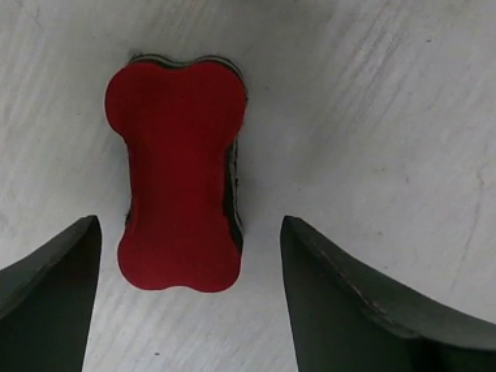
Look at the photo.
[INFO] fingertips → the red eraser seen at 175,176: 0.017 meters
